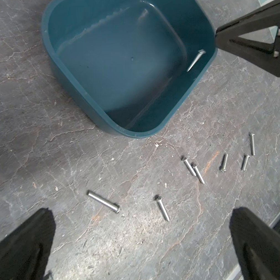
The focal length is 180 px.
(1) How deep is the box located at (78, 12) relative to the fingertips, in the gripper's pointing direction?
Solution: 0.183 meters
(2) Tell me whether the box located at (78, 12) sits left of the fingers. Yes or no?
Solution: yes
